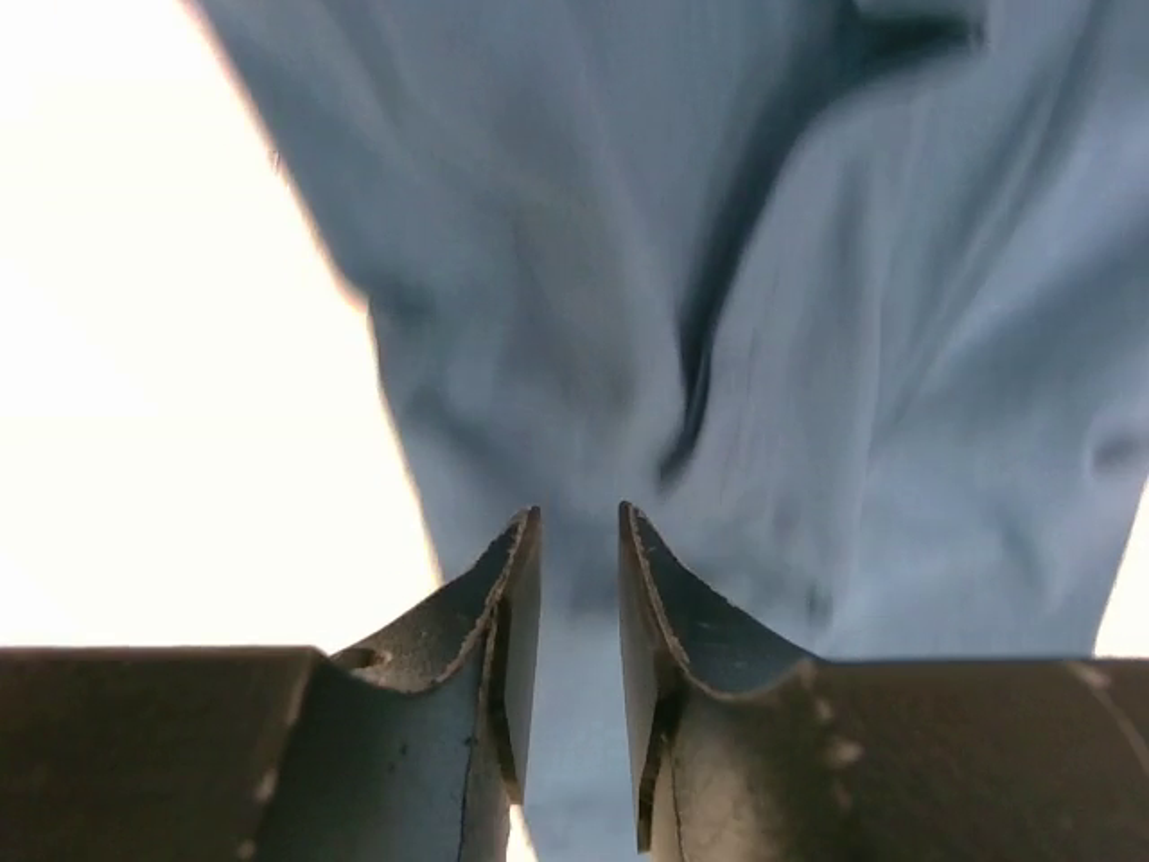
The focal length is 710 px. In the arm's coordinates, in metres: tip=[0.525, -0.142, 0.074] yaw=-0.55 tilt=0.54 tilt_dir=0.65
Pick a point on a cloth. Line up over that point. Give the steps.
Cloth: at (783, 273)
Spot straight below the gripper: (537, 431)
Gap right in the image ≈ 0.069 m
Gap up in the image ≈ 0.042 m
Image right, in the arm's axes = (cos(yaw), sin(yaw)) = (cos(-0.55), sin(-0.55)) = (0.853, -0.523)
Image up, in the arm's axes = (-sin(yaw), cos(yaw)) = (0.523, 0.853)
Move = gap right * image right + gap up * image up = 0.069 * (0.853, -0.523) + 0.042 * (0.523, 0.853) = (0.081, 0.000) m
Target = tip + move = (0.525, -0.142) + (0.081, 0.000) = (0.606, -0.142) m
Distance to move = sqrt(0.081^2 + 0.000^2) = 0.081 m
Lined up before moving (within 0.02 m)? 0.081 >= 0.02, so no
